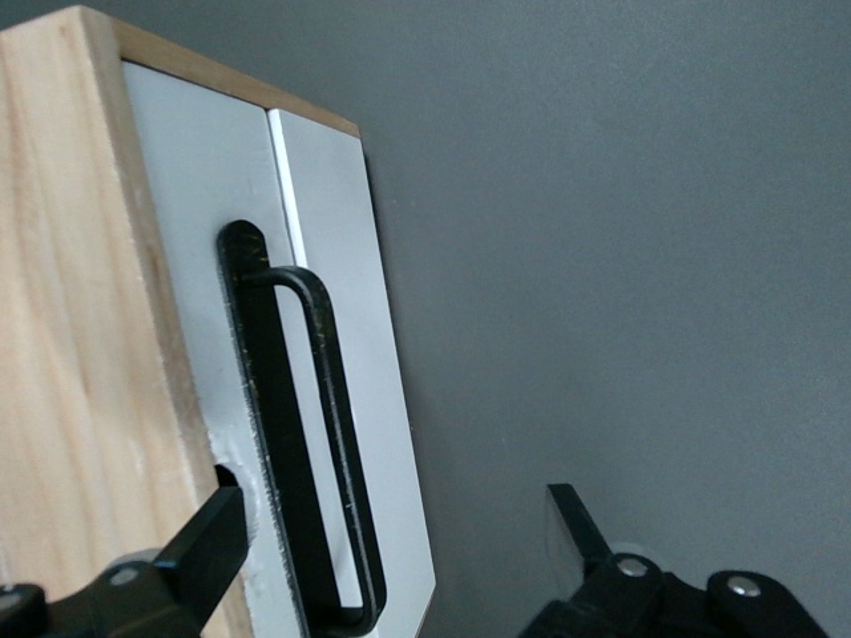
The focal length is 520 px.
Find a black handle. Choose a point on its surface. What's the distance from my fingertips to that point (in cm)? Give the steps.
Where the fingertips would meet: pixel (397, 519), depth ≈ 16.4 cm
Black handle: pixel (253, 282), depth ≈ 20.5 cm
Forward = object depth - fingertip depth = 20.5 - 16.4 = 4.1 cm
Right of the fingertips ≈ -6.0 cm
Down from the fingertips ≈ -7.9 cm
Straight-line distance = √(forward² + right² + down²) = √(4.1² + (-6.0)² + (-7.9)²) = 10.7 cm
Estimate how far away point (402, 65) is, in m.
0.332
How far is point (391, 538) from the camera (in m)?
0.314
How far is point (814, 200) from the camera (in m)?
0.286
